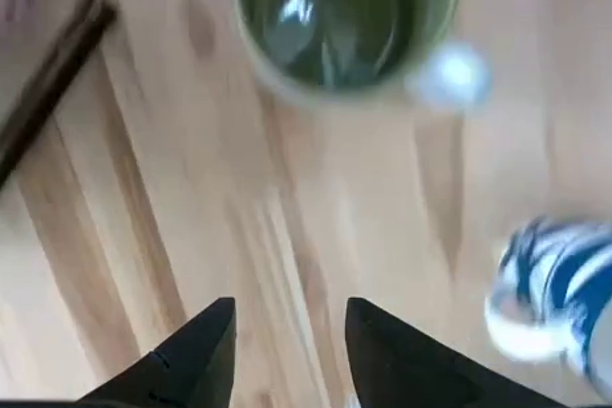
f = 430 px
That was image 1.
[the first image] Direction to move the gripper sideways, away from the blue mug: left.
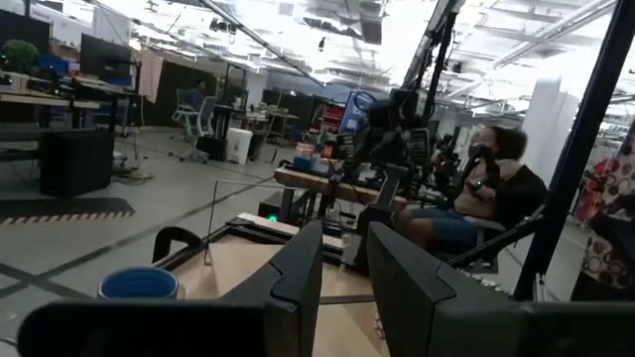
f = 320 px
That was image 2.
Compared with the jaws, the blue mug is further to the left in the image.
